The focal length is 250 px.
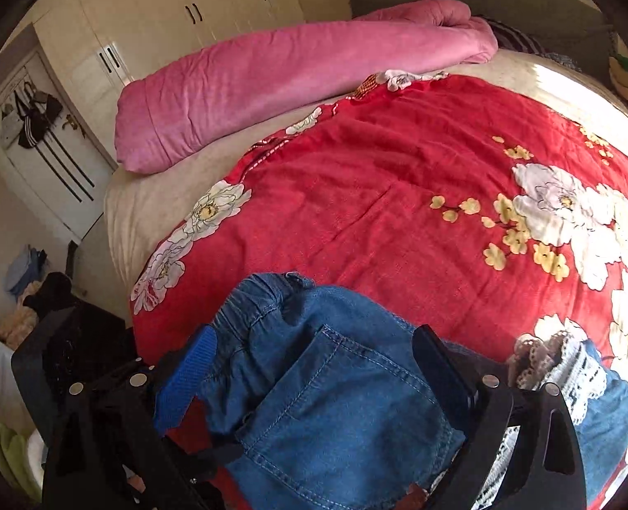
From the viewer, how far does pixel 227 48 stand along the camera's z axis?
38.9cm

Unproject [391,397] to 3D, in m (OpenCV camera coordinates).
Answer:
(0.044, 0.080, 0.122)

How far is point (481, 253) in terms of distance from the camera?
17.7 cm

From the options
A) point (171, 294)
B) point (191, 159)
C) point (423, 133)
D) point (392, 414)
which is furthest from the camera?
point (191, 159)

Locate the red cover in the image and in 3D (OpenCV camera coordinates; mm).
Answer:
(399, 192), at (86, -63, 241)

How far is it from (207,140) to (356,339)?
53.4 centimetres

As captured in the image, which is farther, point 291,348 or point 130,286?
point 130,286

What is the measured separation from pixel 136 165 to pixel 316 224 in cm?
49.9

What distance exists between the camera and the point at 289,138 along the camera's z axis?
1.099ft

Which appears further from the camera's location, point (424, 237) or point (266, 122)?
point (266, 122)

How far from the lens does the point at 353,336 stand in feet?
0.454

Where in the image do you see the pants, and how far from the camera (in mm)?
[337,399], 122 mm

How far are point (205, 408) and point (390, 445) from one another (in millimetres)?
113

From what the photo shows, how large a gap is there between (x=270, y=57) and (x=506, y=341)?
59.4 cm

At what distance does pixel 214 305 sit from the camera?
22.4 cm

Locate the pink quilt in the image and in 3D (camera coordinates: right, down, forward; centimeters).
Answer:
(296, 78), at (-3.6, -36.9, 43.2)

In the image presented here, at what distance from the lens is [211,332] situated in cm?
10.3

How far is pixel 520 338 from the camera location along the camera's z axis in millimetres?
130

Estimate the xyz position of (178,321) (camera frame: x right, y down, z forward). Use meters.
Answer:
(-0.139, 0.068, 0.226)

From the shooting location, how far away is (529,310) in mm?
137
